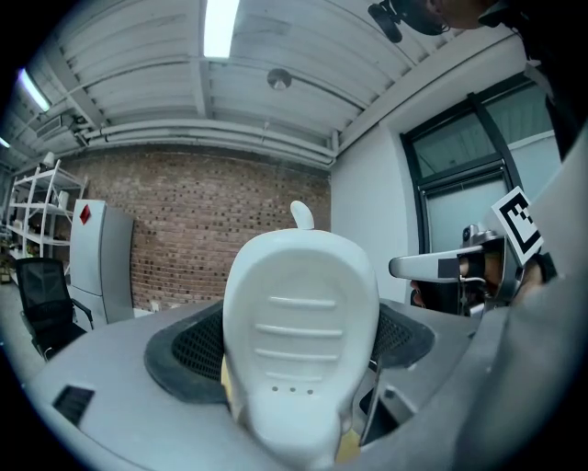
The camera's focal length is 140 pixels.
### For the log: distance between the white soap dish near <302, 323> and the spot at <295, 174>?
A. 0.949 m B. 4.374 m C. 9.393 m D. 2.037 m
D

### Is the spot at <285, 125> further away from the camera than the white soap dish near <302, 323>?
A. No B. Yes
B

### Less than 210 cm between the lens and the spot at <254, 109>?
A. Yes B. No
A

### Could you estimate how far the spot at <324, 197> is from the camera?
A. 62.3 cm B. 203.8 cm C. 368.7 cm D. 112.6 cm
B

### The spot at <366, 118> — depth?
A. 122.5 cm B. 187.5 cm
A

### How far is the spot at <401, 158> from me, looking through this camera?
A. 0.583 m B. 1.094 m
B

